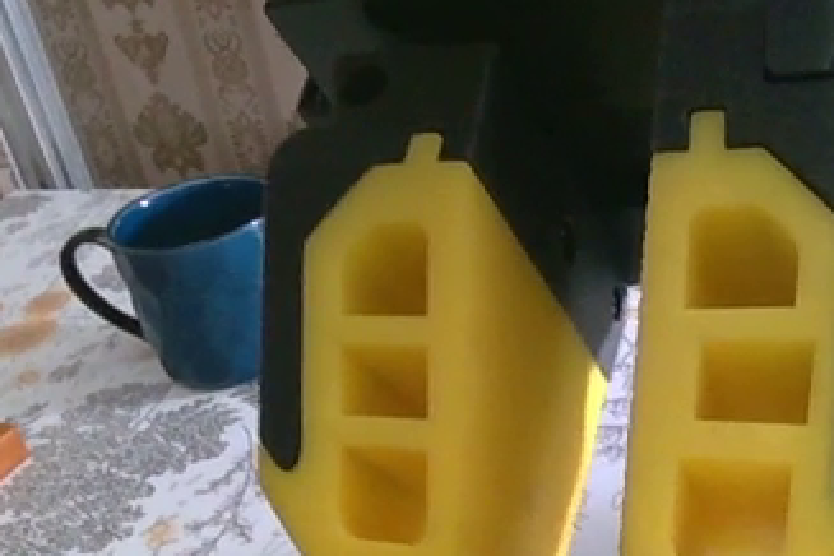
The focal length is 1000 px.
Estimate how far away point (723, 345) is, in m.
0.094
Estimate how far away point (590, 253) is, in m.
0.143
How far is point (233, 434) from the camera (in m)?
0.482
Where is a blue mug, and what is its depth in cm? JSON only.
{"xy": [215, 284], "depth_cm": 47.9}
